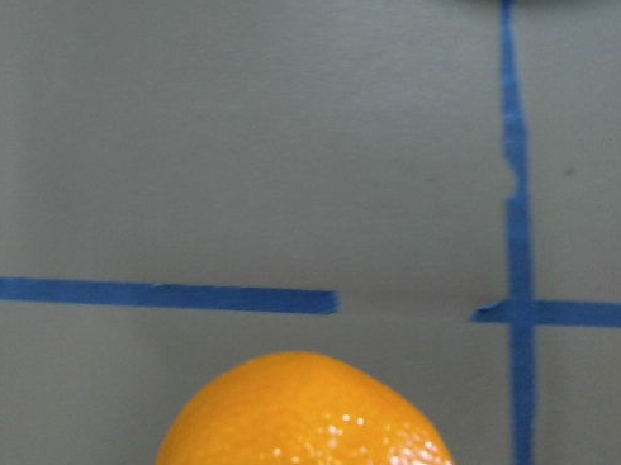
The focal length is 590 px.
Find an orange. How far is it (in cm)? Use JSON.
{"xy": [293, 422], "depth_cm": 14.7}
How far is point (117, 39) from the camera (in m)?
0.261
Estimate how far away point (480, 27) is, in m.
0.251
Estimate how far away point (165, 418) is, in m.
0.240
